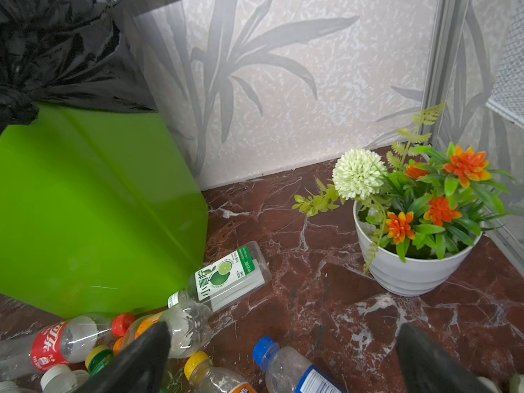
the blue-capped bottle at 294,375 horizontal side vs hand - right
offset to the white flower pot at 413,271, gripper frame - 0.142 m right; 0.085 m down; 0.124 m forward
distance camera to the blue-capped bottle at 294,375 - 0.245 m
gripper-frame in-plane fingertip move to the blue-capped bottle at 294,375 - 0.017 m right; 0.176 m down
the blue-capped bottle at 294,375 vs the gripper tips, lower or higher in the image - lower
